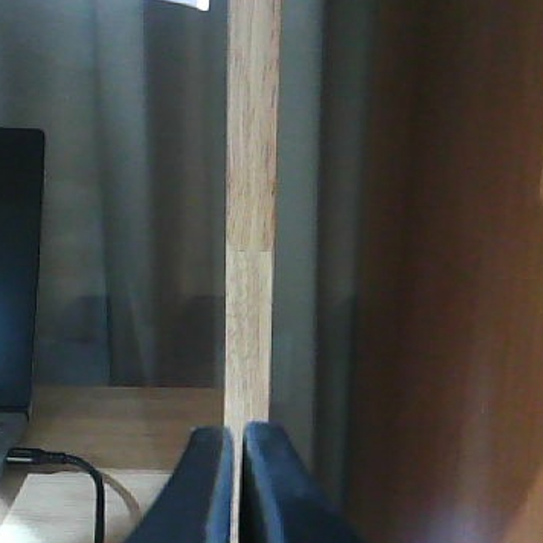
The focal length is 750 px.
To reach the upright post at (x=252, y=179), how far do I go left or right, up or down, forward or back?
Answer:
Right: 0.3 inches; up: 0.4 inches; forward: 6.6 inches
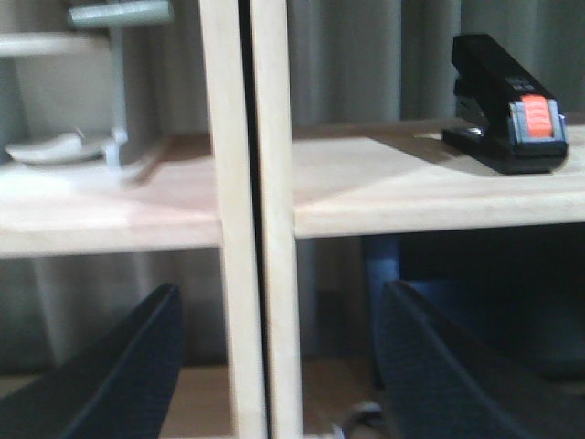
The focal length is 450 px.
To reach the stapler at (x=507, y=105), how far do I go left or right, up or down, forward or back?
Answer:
Right: 6.3 inches; up: 0.7 inches; forward: 8.4 inches
